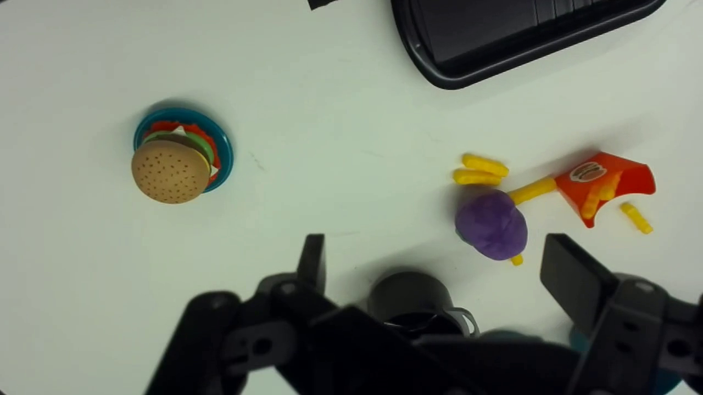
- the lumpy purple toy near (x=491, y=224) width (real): 6.5 centimetres
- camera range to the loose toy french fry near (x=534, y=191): 46.7 centimetres
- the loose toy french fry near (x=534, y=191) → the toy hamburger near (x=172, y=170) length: 38.8 centimetres
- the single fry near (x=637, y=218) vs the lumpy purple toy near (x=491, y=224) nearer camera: the lumpy purple toy
